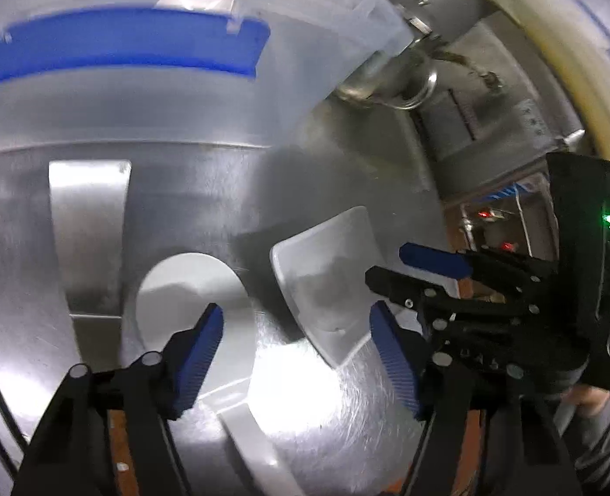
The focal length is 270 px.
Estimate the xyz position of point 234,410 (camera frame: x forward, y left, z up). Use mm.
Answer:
(172, 52, -123)

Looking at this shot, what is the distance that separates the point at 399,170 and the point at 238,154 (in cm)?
22.4

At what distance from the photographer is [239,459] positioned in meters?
0.16

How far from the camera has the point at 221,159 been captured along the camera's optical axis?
0.22 m

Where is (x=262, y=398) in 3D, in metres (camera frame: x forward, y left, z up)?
(0.185, 0.032, -0.117)

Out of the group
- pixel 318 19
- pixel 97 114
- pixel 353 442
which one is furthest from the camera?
pixel 353 442

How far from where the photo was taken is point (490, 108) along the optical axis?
272 millimetres

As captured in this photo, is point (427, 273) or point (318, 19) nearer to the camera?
point (318, 19)

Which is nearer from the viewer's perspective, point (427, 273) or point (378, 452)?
point (378, 452)

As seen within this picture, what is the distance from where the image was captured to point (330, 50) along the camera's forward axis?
13.5cm

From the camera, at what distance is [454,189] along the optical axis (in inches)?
13.84

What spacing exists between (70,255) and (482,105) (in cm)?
49.2

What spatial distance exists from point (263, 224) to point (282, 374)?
4.93 inches

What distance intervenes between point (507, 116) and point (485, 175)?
0.311 ft

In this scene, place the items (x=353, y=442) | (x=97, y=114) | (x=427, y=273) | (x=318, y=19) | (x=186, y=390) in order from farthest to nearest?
(x=427, y=273) → (x=353, y=442) → (x=97, y=114) → (x=318, y=19) → (x=186, y=390)

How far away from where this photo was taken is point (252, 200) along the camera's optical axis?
8.92 inches

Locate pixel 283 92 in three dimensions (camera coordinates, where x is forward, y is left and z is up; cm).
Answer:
(17.3, 1.5, 11.3)

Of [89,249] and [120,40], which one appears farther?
[89,249]

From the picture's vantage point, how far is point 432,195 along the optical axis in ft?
1.21

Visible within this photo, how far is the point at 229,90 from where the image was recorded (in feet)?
0.52

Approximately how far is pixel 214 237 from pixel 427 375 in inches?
6.99

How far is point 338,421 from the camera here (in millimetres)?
208

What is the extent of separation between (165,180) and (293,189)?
0.385 feet
